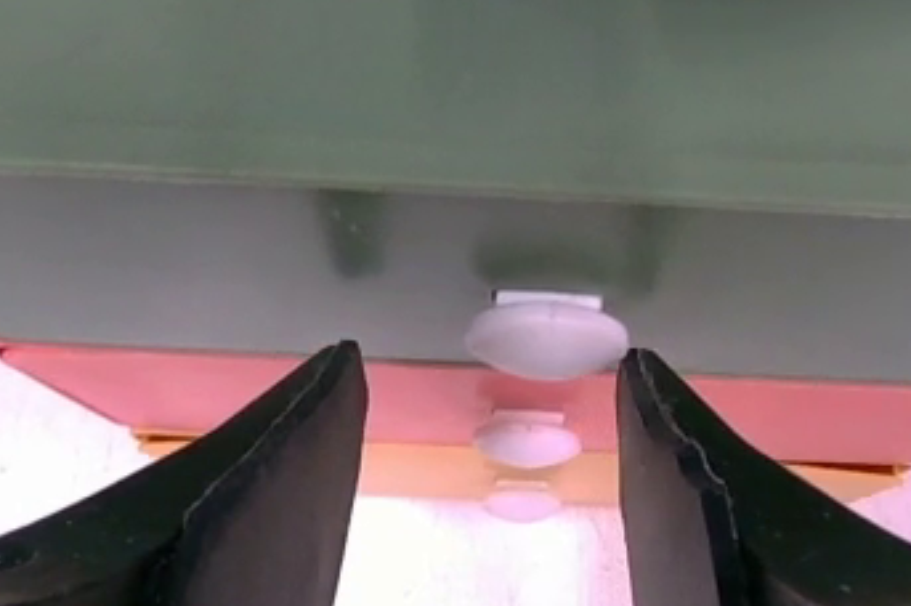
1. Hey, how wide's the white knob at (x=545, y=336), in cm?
2 cm.
